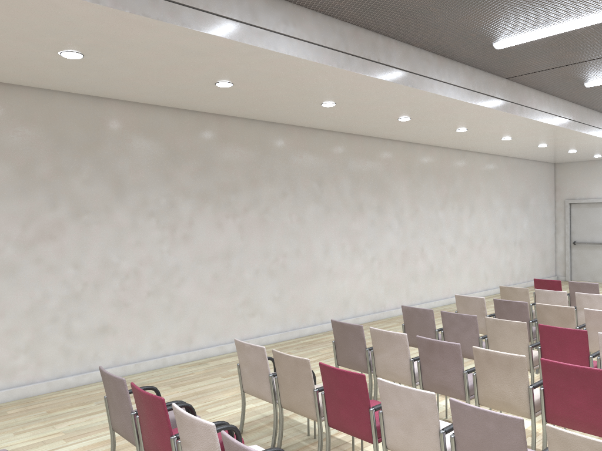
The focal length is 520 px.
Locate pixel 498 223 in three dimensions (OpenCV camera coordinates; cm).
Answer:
(504, -6, 1329)

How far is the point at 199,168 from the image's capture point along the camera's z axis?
7402 mm

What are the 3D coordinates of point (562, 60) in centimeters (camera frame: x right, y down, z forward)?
(346, -219, 689)

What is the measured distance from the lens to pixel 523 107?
8.14 metres

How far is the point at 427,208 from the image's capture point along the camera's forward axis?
11.2m

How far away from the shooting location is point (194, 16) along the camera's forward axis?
4209 millimetres

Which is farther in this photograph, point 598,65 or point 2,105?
point 598,65

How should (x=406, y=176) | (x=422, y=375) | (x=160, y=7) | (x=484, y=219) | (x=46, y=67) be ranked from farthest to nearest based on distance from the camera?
(x=484, y=219) > (x=406, y=176) > (x=46, y=67) > (x=422, y=375) > (x=160, y=7)

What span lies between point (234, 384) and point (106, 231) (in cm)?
247

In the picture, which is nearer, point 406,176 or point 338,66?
point 338,66

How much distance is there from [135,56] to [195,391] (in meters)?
3.68

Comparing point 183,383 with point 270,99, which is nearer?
point 183,383

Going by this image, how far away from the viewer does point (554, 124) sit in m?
8.92

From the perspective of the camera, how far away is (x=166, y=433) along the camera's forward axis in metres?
3.21

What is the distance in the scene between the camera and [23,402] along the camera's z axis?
570 centimetres

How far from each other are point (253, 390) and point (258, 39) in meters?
3.12

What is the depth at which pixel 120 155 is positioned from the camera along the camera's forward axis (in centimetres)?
663

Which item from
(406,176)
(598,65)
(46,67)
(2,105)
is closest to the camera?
(46,67)

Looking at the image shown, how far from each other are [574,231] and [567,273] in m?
1.26

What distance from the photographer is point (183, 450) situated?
3.08 metres

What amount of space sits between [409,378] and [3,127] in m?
5.05

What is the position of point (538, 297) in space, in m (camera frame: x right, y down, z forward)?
(3.45, 1.04, 7.59)

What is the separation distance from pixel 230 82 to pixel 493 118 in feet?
14.9
